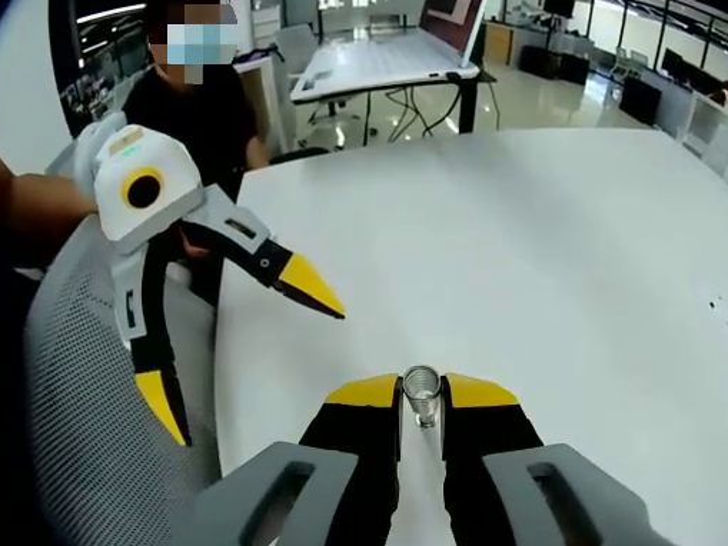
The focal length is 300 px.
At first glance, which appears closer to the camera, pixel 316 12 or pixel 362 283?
pixel 362 283

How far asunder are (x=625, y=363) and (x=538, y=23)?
5583 millimetres

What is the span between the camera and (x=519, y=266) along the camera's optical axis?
0.975 feet

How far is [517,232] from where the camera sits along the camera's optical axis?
33.1 centimetres

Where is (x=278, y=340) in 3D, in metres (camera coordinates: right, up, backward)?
(-0.083, -0.065, -0.277)

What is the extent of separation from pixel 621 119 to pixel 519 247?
13.757ft

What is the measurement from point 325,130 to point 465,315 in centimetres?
215.5

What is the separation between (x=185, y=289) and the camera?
29.9 centimetres

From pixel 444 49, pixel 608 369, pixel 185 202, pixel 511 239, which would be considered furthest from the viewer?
pixel 444 49

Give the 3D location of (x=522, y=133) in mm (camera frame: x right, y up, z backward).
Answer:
(313, 279, -499)

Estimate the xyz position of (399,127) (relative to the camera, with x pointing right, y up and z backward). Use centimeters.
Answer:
(25.5, 112.7, -215.1)

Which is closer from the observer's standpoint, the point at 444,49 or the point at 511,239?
the point at 511,239

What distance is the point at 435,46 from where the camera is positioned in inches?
16.07

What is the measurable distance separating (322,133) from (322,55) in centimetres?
166.2

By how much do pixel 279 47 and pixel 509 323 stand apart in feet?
7.164

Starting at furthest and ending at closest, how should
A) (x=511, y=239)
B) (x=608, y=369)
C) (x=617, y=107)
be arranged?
1. (x=617, y=107)
2. (x=511, y=239)
3. (x=608, y=369)

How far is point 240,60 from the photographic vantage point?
5.100 feet

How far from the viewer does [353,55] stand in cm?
45.8

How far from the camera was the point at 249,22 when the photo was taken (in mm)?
3823

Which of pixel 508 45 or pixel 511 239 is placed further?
pixel 508 45

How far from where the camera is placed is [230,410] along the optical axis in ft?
0.768

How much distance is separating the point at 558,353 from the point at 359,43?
0.679 m

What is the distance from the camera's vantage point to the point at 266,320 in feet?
0.963
